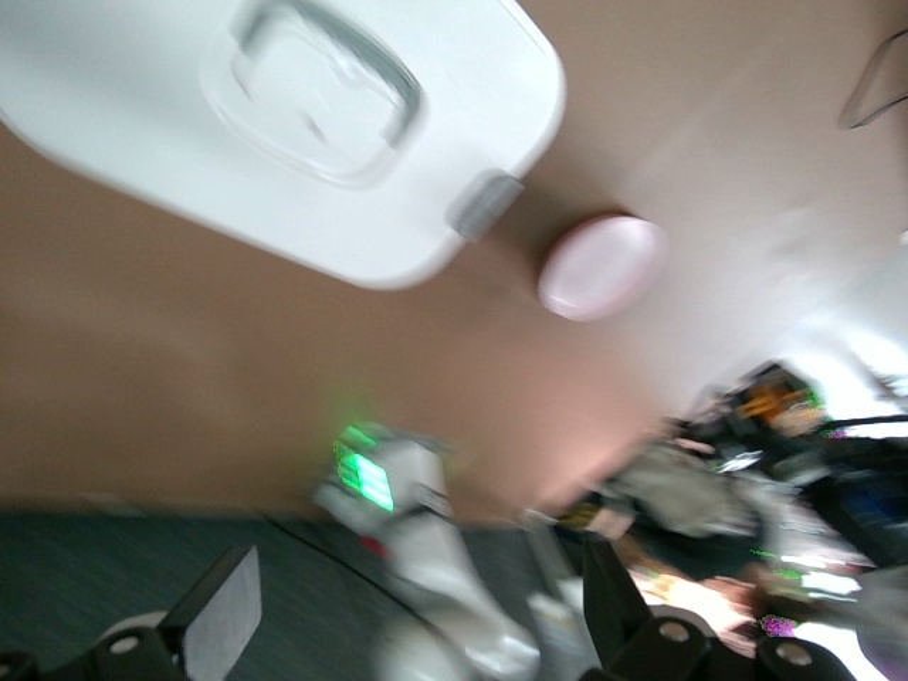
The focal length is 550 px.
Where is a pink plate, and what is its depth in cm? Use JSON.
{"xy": [603, 267], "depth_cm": 82.2}
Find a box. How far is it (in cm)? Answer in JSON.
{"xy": [283, 128], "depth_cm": 35.7}
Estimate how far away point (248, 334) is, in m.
0.672
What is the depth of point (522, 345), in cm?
90.6
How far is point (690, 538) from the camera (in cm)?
200.9
